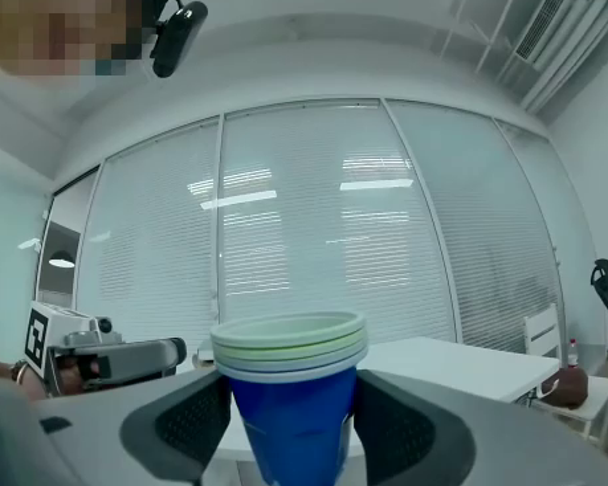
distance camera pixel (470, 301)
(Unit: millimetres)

782 mm

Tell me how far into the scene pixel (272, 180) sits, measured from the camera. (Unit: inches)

40.4 in

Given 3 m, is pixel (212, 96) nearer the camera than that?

yes

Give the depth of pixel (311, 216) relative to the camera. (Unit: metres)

0.953 m

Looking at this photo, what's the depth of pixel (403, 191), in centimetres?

98.9 cm

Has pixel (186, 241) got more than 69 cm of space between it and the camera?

yes

